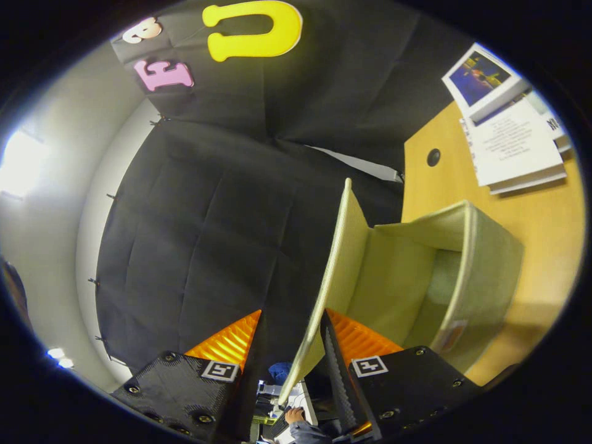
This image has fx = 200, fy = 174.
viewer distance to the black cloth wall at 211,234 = 0.893 meters
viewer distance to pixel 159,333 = 0.774 meters
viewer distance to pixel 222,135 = 0.946 meters
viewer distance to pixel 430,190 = 0.432 meters
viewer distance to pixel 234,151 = 0.929 meters
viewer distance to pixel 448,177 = 0.361 meters
